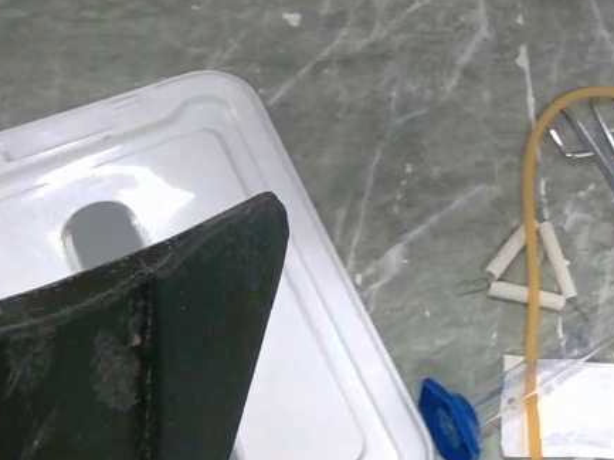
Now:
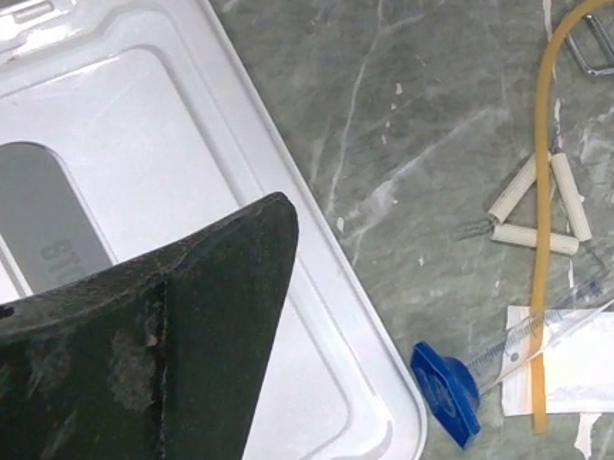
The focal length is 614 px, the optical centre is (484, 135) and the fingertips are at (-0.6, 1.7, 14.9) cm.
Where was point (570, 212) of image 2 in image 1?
[557, 273]
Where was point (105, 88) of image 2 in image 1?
[175, 161]
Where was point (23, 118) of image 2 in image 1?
[111, 183]
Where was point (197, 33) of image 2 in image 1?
[248, 120]
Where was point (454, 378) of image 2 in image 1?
[458, 405]
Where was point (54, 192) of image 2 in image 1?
[127, 241]
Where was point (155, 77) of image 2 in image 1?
[214, 153]
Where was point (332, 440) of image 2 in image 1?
out of view
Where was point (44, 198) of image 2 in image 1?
[119, 246]
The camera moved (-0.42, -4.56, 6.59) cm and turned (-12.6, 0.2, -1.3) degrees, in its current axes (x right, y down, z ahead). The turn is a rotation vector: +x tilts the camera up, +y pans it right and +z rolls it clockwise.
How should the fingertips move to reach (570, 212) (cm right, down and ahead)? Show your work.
Same point in image 1: (557, 273)
Lens distortion: small
Corrected for the turn = (557, 273) rotated by (12.6, -0.2, 1.3) degrees = (551, 137)
Parallax in y = 137 - 212 = -75 px
Pixels from centre = 137 - 135 = 2 px
Depth = (focal length × move down - pixels from centre × move ahead) / parallax = (614 × (-4.56) - 2 × 6.59) / (-75) = (-2799.84 - 13.18) / (-75) = -2813.02 / (-75) = 37.5 cm
Right of the camera = (x - centre x) × depth / focal length = (570 - 484) × 37.5 / 614 = 5.3 cm
Down from the camera = (y - centre y) × depth / focal length = (212 - 135) × 37.5 / 614 = 4.7 cm
Offset = (right, down, depth) - fingertips = (5.3, 4.7, 37.5) - (-0.6, 1.7, 14.9) = (5.9, 3.0, 22.6) cm
Between the fingers? no
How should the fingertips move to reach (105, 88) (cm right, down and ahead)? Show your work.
Same point in image 1: (175, 161)
Lens distortion: small
Corrected for the turn = (175, 161) rotated by (12.6, -0.2, 1.3) degrees = (168, 17)
Parallax in y = 17 - 88 = -71 px
Pixels from centre = 17 - 135 = -118 px
Depth = (focal length × move down - pixels from centre × move ahead) / parallax = (614 × (-4.56) - (-118) × 6.59) / (-71) = (-2799.84 - (-777.62)) / (-71) = -2022.22 / (-71) = 28.5 cm
Right of the camera ≈ -17.8 cm
Down from the camera ≈ -2.2 cm
Offset = (right, down, depth) - fingertips = (-17.8, -2.2, 28.5) - (-0.6, 1.7, 14.9) = (-17.2, -3.9, 13.6) cm
Between the fingers? no
